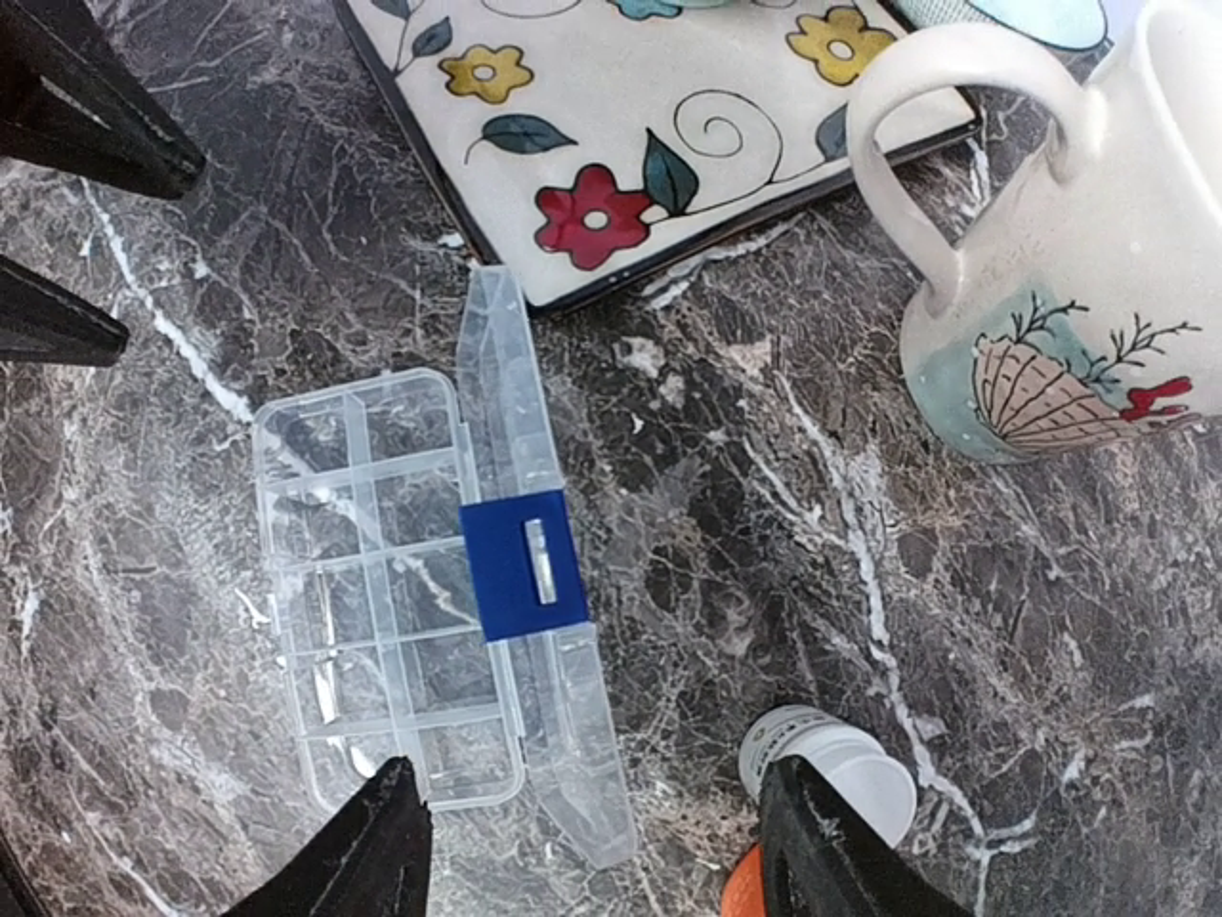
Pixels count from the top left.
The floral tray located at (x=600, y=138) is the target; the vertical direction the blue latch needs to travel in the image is up.
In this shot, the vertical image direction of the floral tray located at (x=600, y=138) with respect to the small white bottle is up.
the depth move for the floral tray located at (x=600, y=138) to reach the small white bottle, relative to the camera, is closer
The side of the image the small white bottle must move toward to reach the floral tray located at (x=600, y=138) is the left.
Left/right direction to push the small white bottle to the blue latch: left.
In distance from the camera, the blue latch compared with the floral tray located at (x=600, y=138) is closer.
